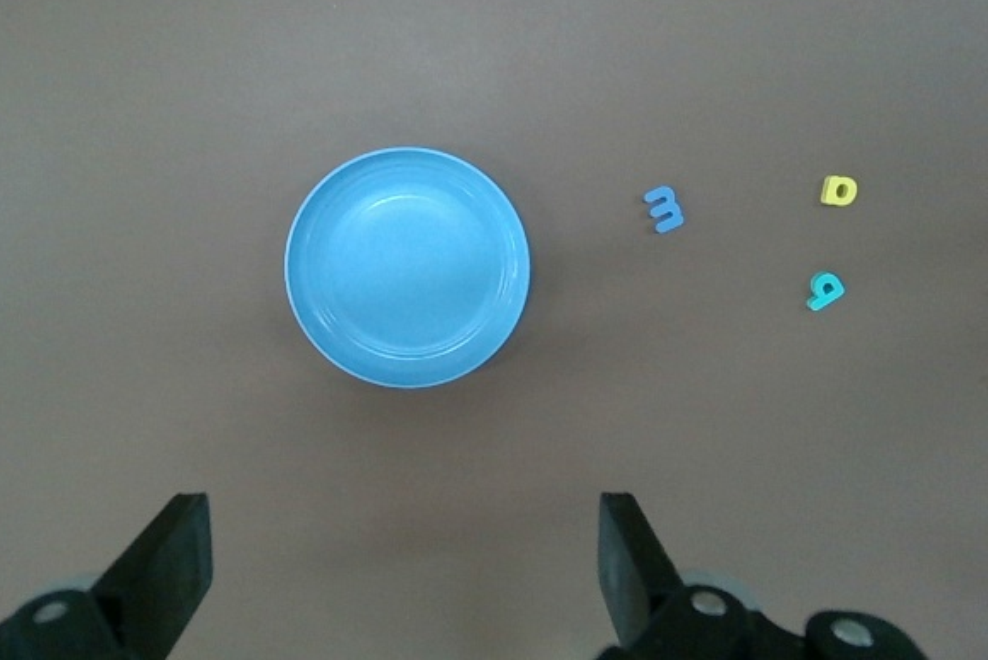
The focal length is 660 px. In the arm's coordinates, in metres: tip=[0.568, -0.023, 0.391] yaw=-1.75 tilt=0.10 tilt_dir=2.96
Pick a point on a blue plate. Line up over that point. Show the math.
Blue plate: pixel (406, 260)
Where the gripper would land: (435, 246)
Gap right in the image ≈ -0.024 m
Gap up in the image ≈ -0.012 m
Image right, in the arm's axes = (cos(yaw), sin(yaw)) = (cos(-1.75), sin(-1.75)) = (-0.178, -0.984)
Image up, in the arm's axes = (-sin(yaw), cos(yaw)) = (0.984, -0.178)
Move = gap right * image right + gap up * image up = -0.024 * (-0.178, -0.984) + (-0.012) * (0.984, -0.178) = (-0.008, 0.026) m
Goal = tip + move = (0.568, -0.023) + (-0.008, 0.026) = (0.560, 0.003) m
Length of the move = sqrt((-0.008)^2 + 0.026^2) = 0.027 m
Lined up before the move (within 0.02 m)? 0.027 >= 0.02, so no
